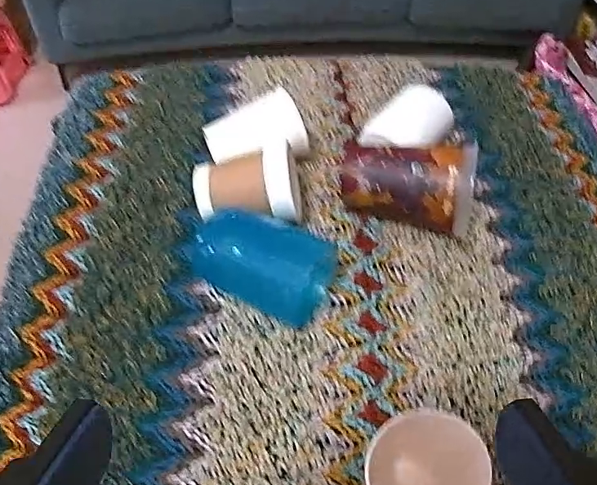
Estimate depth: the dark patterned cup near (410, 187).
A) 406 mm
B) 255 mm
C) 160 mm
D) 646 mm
A
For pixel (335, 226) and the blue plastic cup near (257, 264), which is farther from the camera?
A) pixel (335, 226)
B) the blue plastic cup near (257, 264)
A
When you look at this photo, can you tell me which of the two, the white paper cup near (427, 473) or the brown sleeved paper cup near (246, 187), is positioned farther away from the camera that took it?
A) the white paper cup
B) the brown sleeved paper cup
B
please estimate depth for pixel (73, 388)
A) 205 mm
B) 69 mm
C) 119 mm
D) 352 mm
D
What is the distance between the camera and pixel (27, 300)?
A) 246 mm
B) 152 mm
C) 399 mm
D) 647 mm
C
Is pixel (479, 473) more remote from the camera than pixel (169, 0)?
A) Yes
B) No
B
